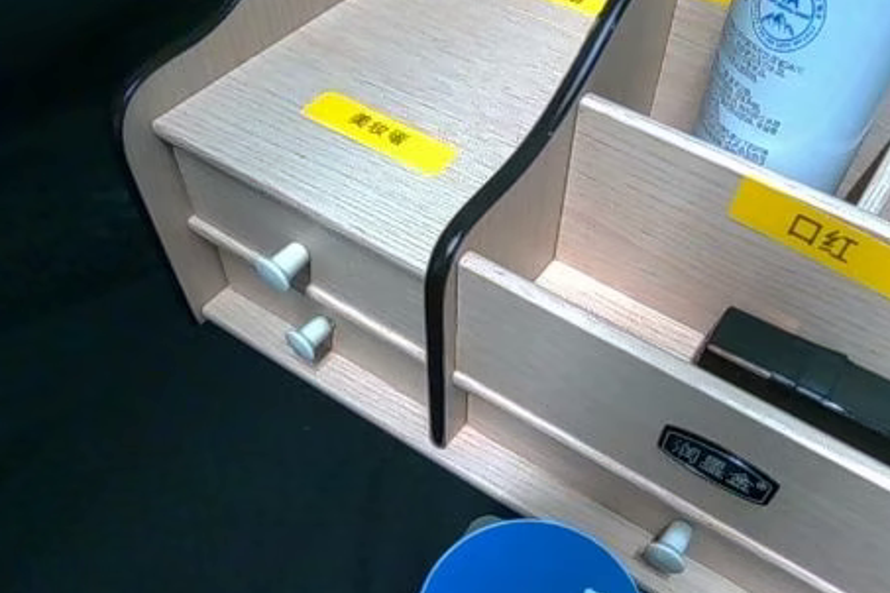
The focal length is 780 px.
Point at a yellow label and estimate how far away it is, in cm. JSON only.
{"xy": [796, 224], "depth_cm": 19.4}
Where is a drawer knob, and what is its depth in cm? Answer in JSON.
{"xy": [665, 554], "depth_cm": 22.0}
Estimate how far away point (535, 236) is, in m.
0.229
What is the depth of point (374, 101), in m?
0.238
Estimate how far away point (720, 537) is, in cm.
21.6
